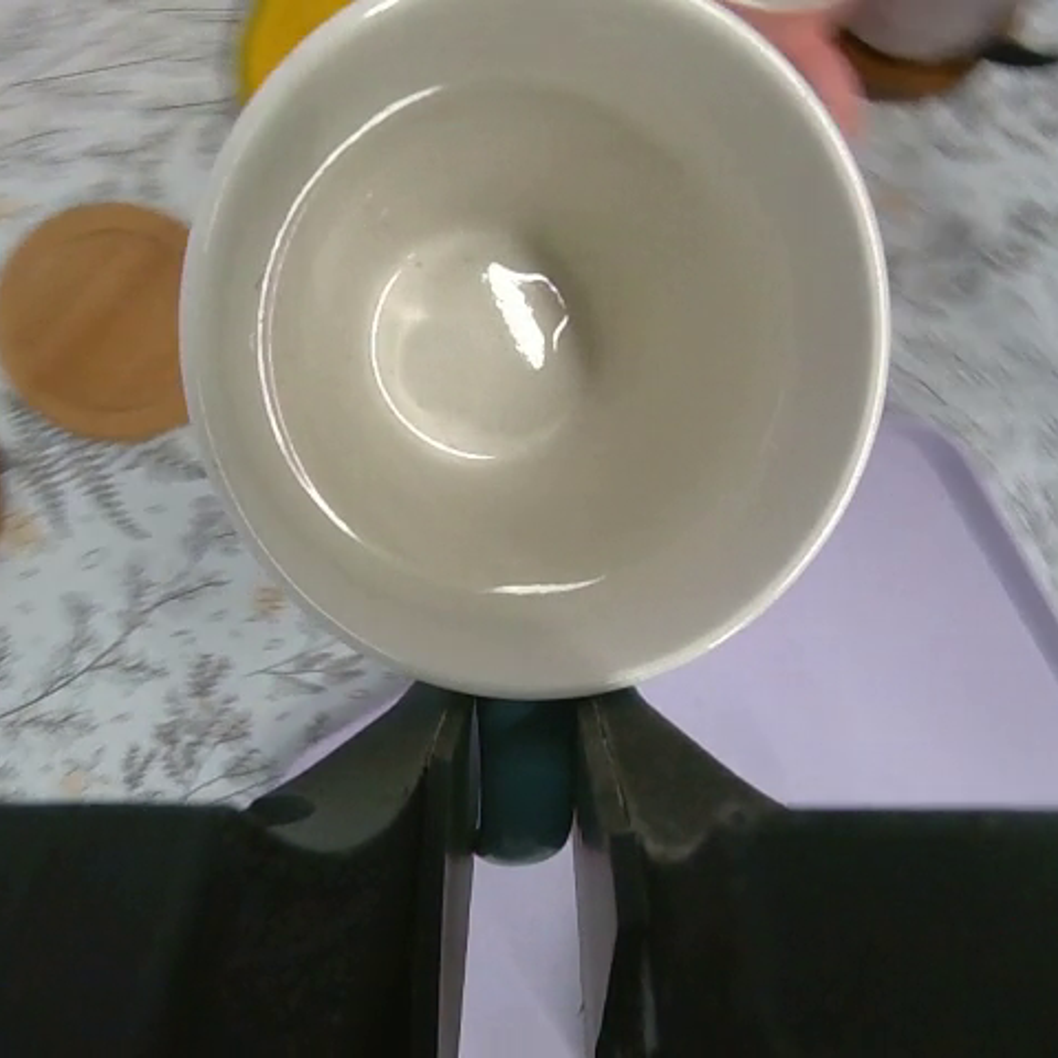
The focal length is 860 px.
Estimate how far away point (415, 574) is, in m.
0.11
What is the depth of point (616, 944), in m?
0.05
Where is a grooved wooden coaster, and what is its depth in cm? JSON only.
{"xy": [87, 292], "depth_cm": 31.6}
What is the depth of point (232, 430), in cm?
9.6
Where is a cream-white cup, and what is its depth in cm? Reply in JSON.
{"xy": [536, 285], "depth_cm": 13.4}
